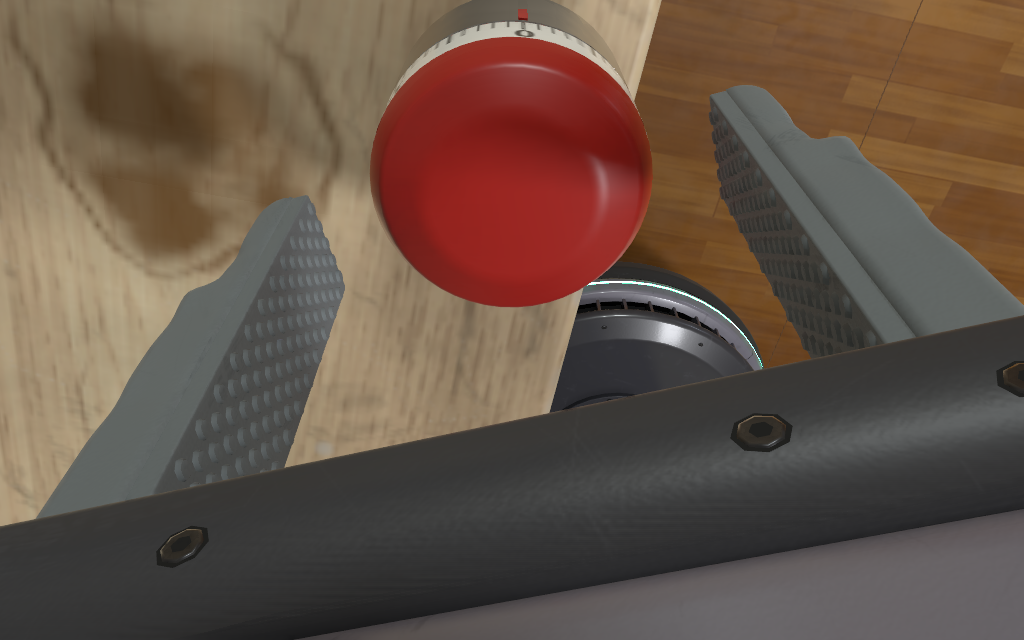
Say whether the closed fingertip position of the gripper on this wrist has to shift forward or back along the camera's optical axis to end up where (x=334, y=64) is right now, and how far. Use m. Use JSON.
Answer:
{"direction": "forward", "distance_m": 0.041}

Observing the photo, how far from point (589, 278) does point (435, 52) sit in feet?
0.194

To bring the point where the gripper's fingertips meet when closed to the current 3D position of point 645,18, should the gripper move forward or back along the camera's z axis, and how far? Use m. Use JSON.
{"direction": "forward", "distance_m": 0.036}

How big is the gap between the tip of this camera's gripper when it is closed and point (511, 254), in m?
0.013

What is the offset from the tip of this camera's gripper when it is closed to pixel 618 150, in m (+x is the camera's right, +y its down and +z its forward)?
(0.021, -0.008, -0.008)

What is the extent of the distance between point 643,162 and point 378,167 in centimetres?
5.6

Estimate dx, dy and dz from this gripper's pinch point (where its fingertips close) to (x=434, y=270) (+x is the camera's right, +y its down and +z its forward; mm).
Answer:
(-18, 16, 6)

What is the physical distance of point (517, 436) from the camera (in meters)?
0.076

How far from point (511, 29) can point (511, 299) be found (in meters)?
0.058

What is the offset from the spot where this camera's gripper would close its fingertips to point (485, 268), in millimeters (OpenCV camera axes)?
(-7, 15, 3)

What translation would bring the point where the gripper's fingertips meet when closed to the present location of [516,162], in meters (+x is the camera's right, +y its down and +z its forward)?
(0.000, -0.006, -0.010)

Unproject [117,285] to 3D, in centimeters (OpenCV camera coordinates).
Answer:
(-12.0, -1.1, 25.9)

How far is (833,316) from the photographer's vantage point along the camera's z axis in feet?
0.364

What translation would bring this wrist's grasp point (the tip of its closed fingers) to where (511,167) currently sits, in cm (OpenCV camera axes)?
(-0.1, -0.5, -0.9)

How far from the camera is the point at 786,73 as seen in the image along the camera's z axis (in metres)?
1.102

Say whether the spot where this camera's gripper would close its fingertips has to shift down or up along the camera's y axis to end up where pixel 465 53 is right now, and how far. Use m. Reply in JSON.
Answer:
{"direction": "up", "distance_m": 0.027}

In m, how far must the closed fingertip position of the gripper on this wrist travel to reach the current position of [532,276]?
0.018

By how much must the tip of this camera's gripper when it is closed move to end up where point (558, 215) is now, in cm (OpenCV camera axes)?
(0.9, 0.5, -0.4)

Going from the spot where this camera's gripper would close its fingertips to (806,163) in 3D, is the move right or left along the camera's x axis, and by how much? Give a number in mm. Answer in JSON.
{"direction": "right", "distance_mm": 45}

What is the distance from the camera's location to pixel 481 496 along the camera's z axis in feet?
0.231
